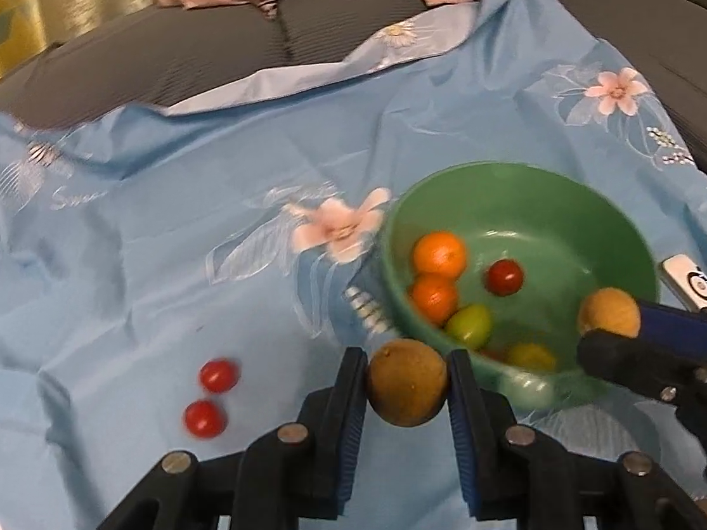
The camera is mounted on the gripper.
1. teleop here, will the tan fruit at (x=408, y=376) fit between the pads at 1 centimetre open? Answer yes or no.
no
2. The red tomato at (x=204, y=419) is how far from the camera, in cm? Leave out the unit.
21.9
3. What distance is there between the tan fruit at (x=408, y=376) and the green bowl at (x=570, y=239), in cm? Leave out the unit.
28.3
4. Measure how far the red tomato at (x=204, y=419) and the blue flowered cloth at (x=123, y=250) are from each other. Measure in cm. Leave out the unit.
22.5
5. So how far away from us is the tan fruit at (x=408, y=376) in this picture, in cm? Leave out the unit.
10.3
